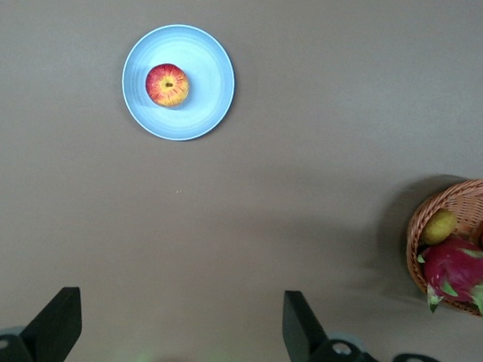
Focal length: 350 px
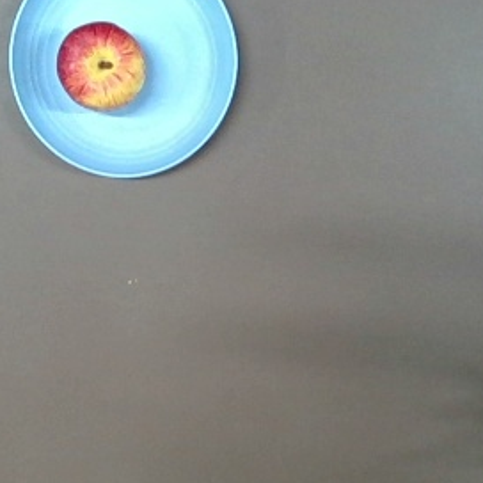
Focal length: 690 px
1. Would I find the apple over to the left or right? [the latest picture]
left
